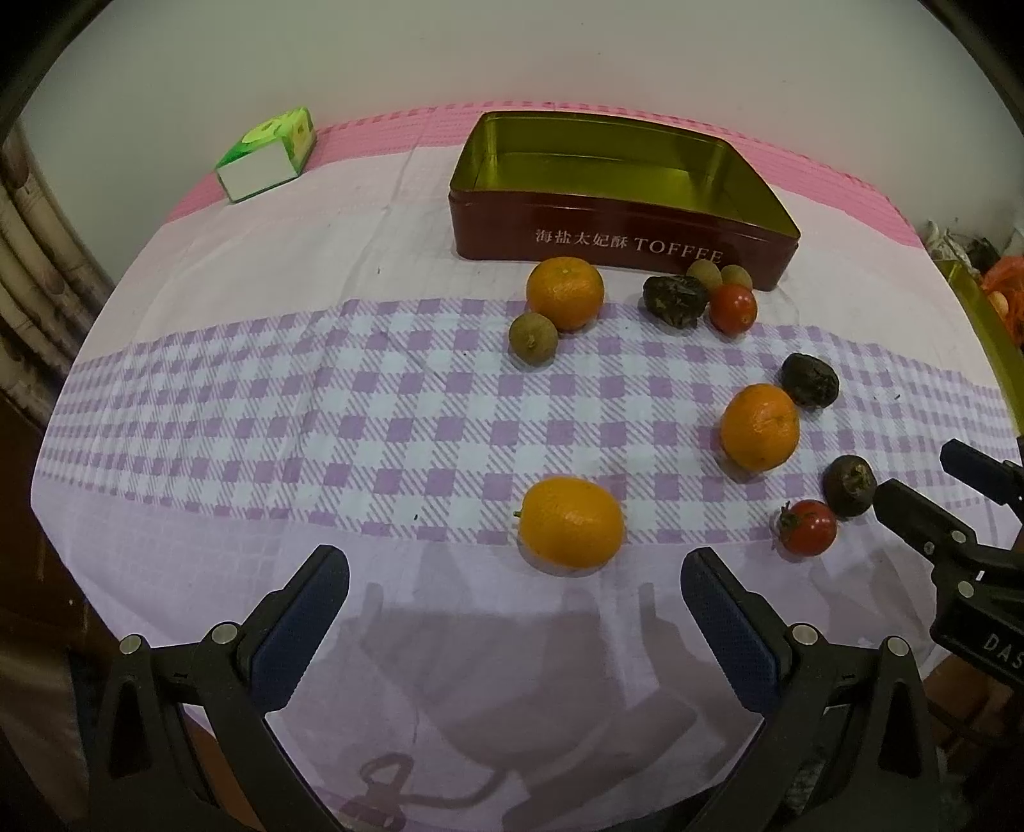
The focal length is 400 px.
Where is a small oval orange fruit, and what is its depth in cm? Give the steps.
Location: (570, 521)
Edges: (558, 564), (586, 480)
Apparent size = √((586 − 558)² + (564 − 480)²) = 89 px
Real size ≈ 3.3 cm
Distance = focal length × real size / apparent size = 400 × 3.3 / 89 = 14.8 cm
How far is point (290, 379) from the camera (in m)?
0.201
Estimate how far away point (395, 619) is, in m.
0.146
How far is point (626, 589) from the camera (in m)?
0.150
